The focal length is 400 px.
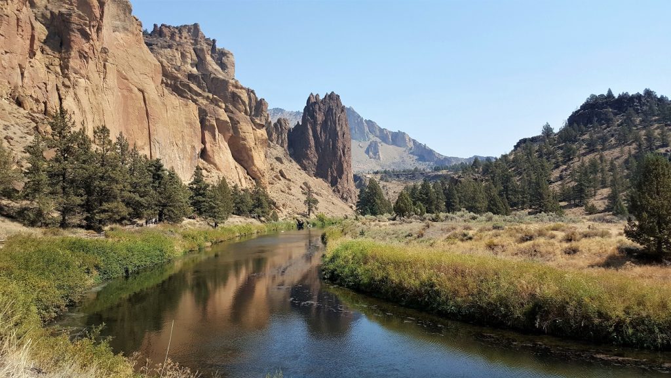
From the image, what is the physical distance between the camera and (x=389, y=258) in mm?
26938

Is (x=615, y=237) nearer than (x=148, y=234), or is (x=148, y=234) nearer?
(x=615, y=237)

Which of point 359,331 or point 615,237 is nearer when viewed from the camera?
point 359,331

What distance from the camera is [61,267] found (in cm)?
2222

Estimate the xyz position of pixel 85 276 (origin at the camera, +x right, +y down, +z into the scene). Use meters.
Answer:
(-15.61, 5.46, 24.75)

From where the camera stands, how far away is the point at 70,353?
10219 millimetres

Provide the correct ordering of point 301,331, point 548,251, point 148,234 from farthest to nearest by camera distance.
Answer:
point 148,234 > point 548,251 > point 301,331

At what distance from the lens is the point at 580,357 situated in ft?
48.8

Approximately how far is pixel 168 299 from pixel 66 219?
20.5 m

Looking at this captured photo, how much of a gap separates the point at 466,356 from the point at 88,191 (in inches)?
1561

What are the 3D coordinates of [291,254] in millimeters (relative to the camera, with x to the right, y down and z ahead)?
(-5235, 7794, 46906)

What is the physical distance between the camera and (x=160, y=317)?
21.3 meters

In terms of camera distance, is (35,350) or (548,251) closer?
(35,350)

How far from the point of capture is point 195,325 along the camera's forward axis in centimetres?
2008

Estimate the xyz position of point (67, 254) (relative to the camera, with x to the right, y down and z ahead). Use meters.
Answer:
(-16.36, 4.02, 24.22)

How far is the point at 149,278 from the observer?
3194 cm

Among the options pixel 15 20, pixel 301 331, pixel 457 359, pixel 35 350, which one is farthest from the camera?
pixel 15 20

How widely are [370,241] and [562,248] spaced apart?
15.5 meters

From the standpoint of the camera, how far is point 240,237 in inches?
2790

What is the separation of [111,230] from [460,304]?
113ft

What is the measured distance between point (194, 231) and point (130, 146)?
34.1m

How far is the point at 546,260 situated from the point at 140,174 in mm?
49449

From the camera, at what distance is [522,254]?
29.1 metres
